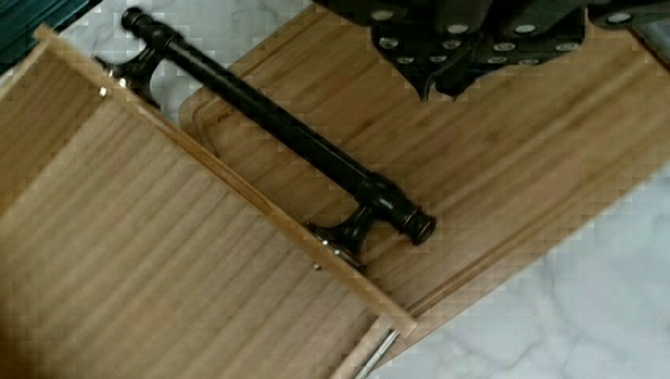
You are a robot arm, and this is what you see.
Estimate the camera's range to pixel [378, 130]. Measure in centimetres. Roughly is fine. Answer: 42 cm, roughly.
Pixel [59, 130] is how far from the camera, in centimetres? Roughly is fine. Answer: Close to 44 cm.
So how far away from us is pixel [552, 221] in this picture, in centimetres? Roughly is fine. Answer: I'd estimate 38 cm.
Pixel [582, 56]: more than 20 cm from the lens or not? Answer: Yes.
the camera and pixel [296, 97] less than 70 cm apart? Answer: Yes.
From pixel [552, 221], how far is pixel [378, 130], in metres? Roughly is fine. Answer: Approximately 0.16 m.
